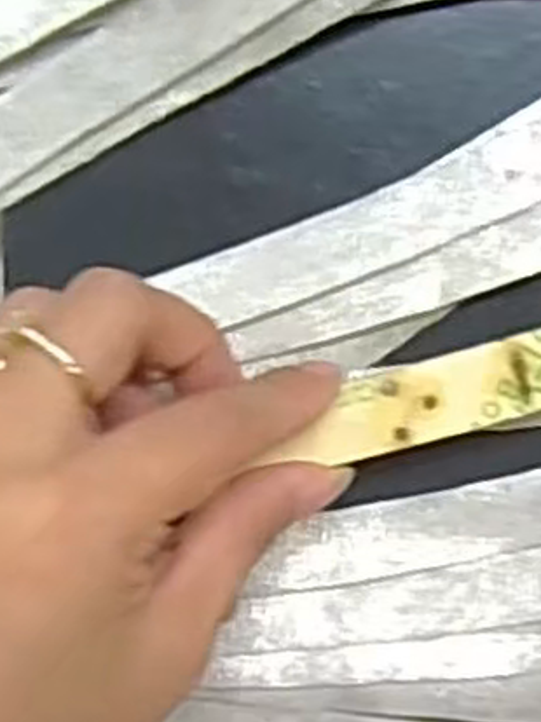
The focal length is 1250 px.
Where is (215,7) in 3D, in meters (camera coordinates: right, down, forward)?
(-0.012, -0.079, 0.282)

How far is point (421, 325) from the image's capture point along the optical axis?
0.974ft

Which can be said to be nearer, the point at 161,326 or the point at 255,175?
the point at 161,326

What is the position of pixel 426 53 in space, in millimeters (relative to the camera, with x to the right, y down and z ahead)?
(37, -73, 295)

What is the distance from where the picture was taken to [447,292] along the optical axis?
0.291 metres

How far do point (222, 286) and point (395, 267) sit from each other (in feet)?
0.136

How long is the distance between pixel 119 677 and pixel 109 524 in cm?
3.1

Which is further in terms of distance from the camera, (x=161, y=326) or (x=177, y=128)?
(x=177, y=128)

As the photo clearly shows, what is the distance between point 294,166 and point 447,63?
0.044m

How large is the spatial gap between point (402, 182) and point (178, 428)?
3.70 inches

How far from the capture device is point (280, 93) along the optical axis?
299 mm

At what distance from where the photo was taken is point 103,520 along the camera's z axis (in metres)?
0.221

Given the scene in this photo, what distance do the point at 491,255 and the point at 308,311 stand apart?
0.147ft

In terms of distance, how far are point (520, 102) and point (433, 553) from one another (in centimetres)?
11.0

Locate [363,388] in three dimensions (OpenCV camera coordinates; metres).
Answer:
(0.021, 0.006, 0.279)

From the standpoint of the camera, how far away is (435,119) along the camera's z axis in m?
0.296

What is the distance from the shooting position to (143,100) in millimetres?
294

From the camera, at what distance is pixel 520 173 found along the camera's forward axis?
0.287 meters

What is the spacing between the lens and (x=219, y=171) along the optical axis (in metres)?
0.303

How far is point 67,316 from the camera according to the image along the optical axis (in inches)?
9.53
